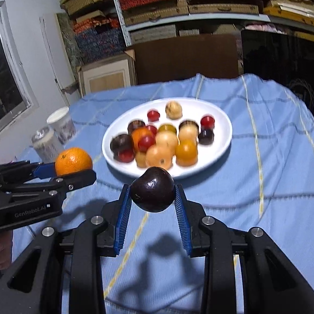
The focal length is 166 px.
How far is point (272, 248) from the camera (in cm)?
4.8
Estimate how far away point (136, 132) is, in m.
0.30
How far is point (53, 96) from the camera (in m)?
1.30
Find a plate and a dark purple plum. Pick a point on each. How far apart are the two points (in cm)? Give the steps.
Plate: at (222, 136), depth ≈ 28.9 cm
Dark purple plum: at (153, 190), depth ≈ 10.7 cm
Gap across the image ≈ 13.7 cm
Depth gap = 28.9 - 10.7 = 18.2 cm
Straight-line distance = √(gap across the image² + depth gap²) = √(13.7² + 18.2²) = 22.8 cm
